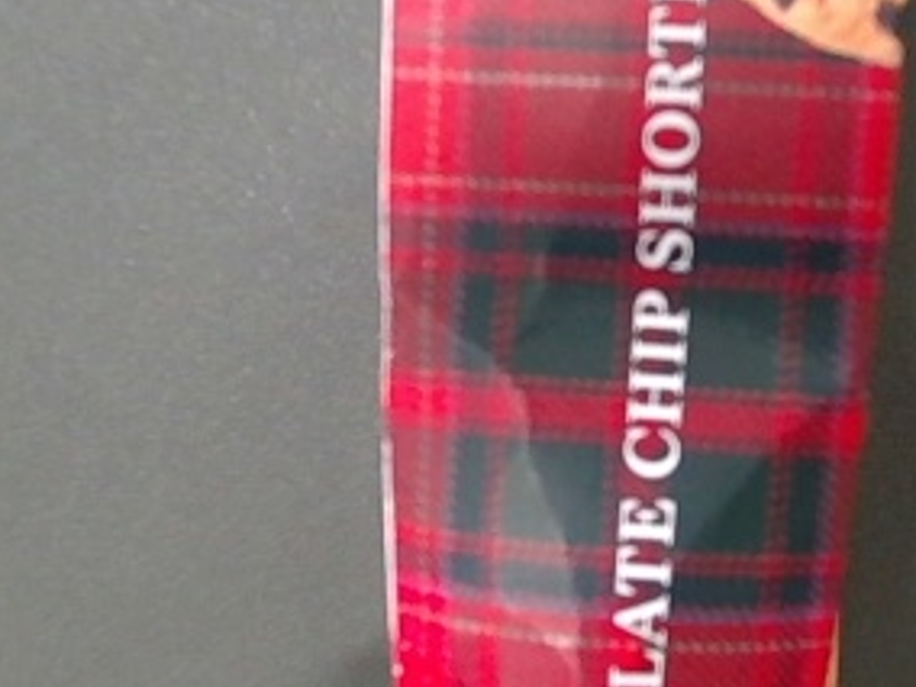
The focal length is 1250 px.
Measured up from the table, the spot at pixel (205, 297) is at 0.0 centimetres.
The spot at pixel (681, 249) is 8.7 centimetres above the table.
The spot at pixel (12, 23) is 0.0 centimetres above the table.
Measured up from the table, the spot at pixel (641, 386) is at 8.7 centimetres.
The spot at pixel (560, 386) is 8.8 centimetres above the table.
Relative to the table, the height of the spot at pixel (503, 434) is 8.8 centimetres.
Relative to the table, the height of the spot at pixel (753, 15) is 8.6 centimetres.
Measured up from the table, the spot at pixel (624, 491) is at 8.8 centimetres.
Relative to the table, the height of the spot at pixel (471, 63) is 8.6 centimetres.
